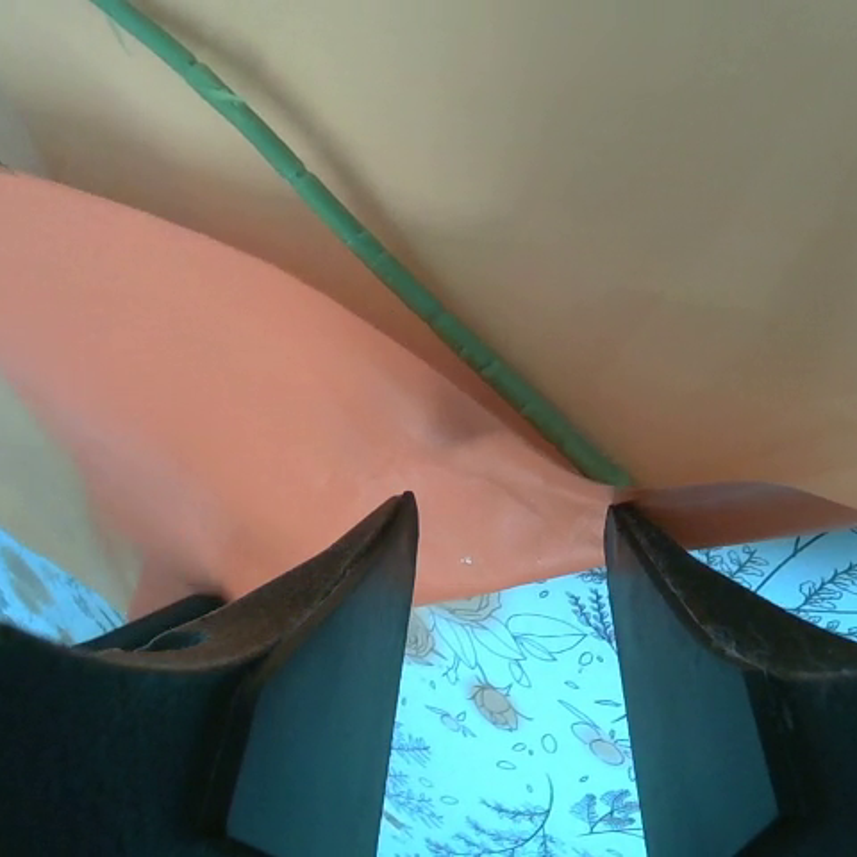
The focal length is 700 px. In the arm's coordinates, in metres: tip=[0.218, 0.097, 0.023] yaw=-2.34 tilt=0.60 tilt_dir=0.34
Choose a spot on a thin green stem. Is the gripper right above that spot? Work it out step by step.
Thin green stem: pixel (170, 52)
Going straight down, the gripper lands at: (534, 489)
Gap right in the image ~ -0.088 m
Gap up in the image ~ 0.082 m
Image right, in the arm's axes = (cos(yaw), sin(yaw)) = (cos(-2.34), sin(-2.34)) = (-0.696, -0.718)
Image up, in the arm's axes = (-sin(yaw), cos(yaw)) = (0.718, -0.696)
Move = gap right * image right + gap up * image up = -0.088 * (-0.696, -0.718) + 0.082 * (0.718, -0.696) = (0.120, 0.006) m
New position = tip + move = (0.218, 0.097) + (0.120, 0.006) = (0.338, 0.103) m
Distance to move = sqrt(0.120**2 + 0.006**2) = 0.120 m
Lined up (within 0.02 m)? 0.120 >= 0.02, so no
